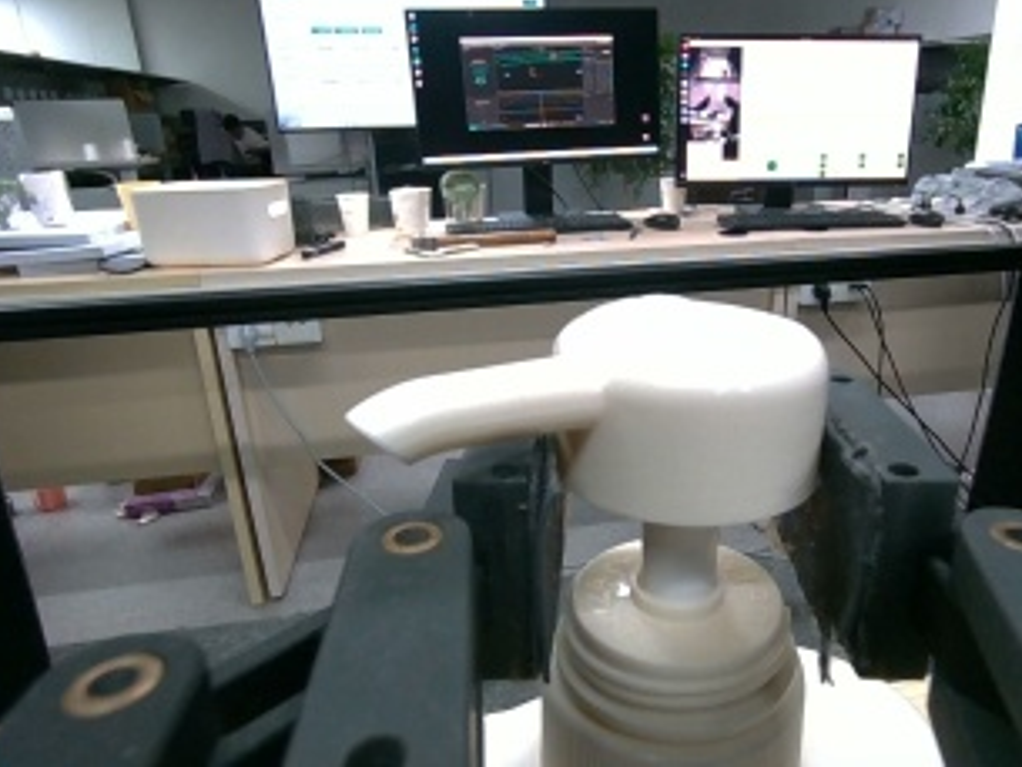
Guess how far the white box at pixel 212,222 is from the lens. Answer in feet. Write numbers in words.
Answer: four feet
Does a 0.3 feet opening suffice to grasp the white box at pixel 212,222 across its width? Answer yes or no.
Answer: no
